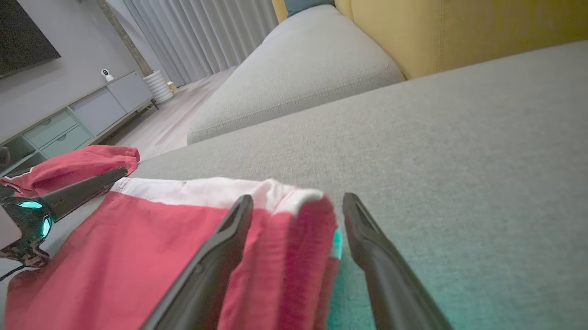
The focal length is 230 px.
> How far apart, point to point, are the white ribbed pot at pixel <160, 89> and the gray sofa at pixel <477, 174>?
368 cm
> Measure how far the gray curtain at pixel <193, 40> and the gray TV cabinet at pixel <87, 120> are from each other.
205 cm
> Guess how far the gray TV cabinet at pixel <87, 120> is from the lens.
201 cm
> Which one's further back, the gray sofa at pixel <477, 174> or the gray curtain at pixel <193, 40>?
the gray curtain
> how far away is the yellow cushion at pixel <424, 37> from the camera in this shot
39 cm
